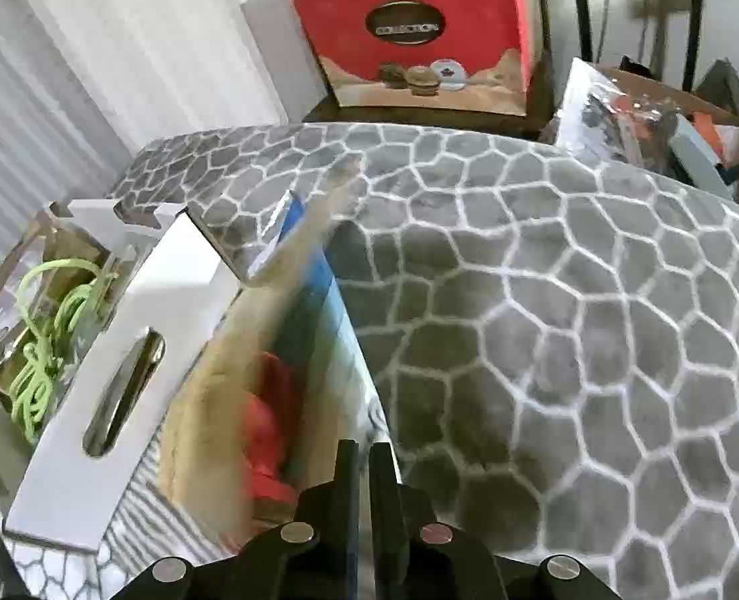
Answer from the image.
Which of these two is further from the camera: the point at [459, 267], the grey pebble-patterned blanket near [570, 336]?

The point at [459, 267] sits farther back.

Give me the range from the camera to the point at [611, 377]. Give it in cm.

Depth: 14.5 centimetres.

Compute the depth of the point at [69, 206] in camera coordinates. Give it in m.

0.247 metres, roughly.

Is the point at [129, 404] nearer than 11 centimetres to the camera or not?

no

